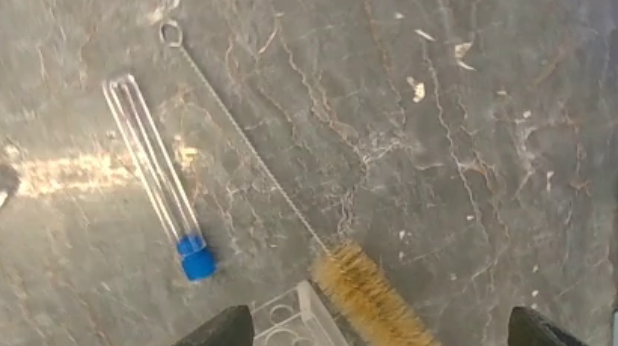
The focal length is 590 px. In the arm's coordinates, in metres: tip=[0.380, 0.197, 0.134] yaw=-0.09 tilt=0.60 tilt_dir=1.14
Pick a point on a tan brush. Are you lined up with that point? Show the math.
Tan brush: pixel (350, 279)
Spot straight below the gripper: (319, 209)
Gap right in the image ≈ 0.010 m
Gap up in the image ≈ -0.027 m
Image right, in the arm's axes = (cos(yaw), sin(yaw)) = (cos(-0.09), sin(-0.09)) = (0.996, -0.090)
Image up, in the arm's axes = (-sin(yaw), cos(yaw)) = (0.090, 0.996)
Move = gap right · image right + gap up · image up = 0.010 · (0.996, -0.090) + (-0.027) · (0.090, 0.996) = (0.008, -0.028) m
Target = tip + move = (0.380, 0.197) + (0.008, -0.028) = (0.388, 0.169) m
Length of the move = √(0.008² + (-0.028)²) = 0.029 m
Lined up (within 0.02 m)? 0.029 ≥ 0.02, so no
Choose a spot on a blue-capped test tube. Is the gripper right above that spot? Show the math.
Blue-capped test tube: pixel (122, 92)
Spot straight below the gripper: (319, 209)
Gap right in the image ≈ -0.075 m
Gap up in the image ≈ 0.051 m
Image right, in the arm's axes = (cos(yaw), sin(yaw)) = (cos(-0.09), sin(-0.09)) = (0.996, -0.090)
Image up, in the arm's axes = (-sin(yaw), cos(yaw)) = (0.090, 0.996)
Move = gap right · image right + gap up · image up = -0.075 · (0.996, -0.090) + 0.051 · (0.090, 0.996) = (-0.070, 0.058) m
Target = tip + move = (0.380, 0.197) + (-0.070, 0.058) = (0.310, 0.255) m
Length of the move = √((-0.070)² + 0.058²) = 0.091 m
Lined up (within 0.02 m)? 0.091 ≥ 0.02, so no
